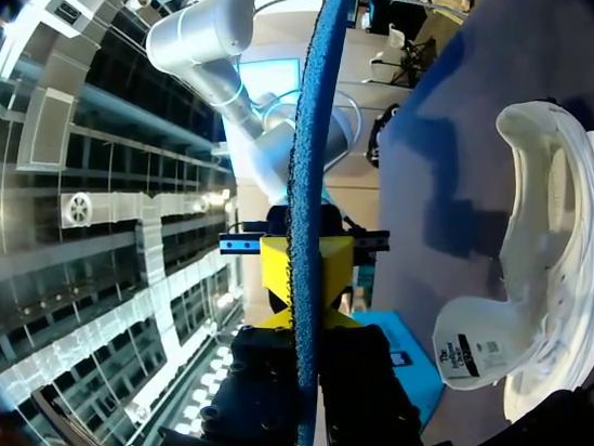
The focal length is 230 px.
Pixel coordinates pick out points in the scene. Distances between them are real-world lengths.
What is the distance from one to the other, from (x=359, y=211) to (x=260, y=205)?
104.3 cm

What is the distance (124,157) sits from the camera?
3362 millimetres

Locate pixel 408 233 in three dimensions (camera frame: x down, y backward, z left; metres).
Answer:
(0.030, -0.574, -0.303)

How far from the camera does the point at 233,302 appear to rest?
6.758 meters

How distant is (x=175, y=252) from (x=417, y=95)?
541.4 cm

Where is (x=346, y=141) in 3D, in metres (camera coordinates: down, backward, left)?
(-0.129, -0.339, -0.077)

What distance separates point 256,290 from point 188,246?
336.8 cm

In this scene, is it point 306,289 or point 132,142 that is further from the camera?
point 132,142

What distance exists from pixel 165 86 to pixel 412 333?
538.0 centimetres

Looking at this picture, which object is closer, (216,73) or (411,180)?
(216,73)

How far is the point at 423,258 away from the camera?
47.2 cm

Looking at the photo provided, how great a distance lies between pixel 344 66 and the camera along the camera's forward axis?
6.088 ft

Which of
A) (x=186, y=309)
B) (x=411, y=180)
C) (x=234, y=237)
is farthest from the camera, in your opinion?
(x=186, y=309)

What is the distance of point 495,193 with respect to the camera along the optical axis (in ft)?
0.743

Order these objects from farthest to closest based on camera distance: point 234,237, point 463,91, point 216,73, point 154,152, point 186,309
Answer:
point 186,309 > point 154,152 > point 216,73 > point 463,91 > point 234,237

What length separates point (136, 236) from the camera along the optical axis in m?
3.608

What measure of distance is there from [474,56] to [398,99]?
2.044 m

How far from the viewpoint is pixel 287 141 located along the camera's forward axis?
12.57 inches

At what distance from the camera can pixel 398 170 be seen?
2.167 ft

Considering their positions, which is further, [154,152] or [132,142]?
[154,152]

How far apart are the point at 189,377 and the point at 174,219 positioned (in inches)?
153.76

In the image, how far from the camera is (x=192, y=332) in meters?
4.962

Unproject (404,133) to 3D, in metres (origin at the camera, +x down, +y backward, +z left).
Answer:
(-0.267, -0.595, -0.318)
